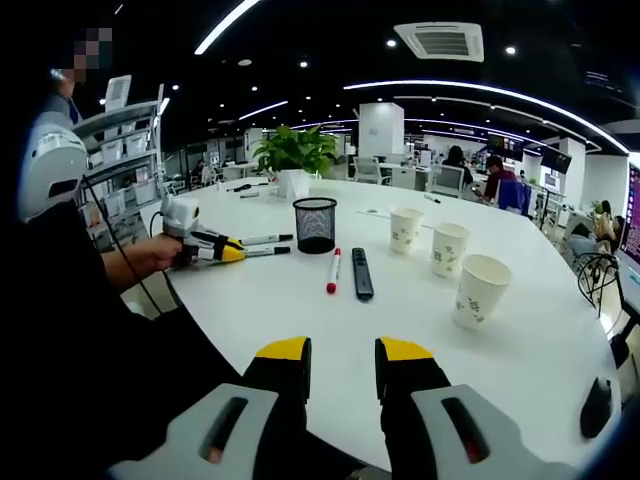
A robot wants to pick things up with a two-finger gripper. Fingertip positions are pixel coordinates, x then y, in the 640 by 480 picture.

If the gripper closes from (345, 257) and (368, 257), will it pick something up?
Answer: No

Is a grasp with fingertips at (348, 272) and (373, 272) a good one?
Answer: Yes

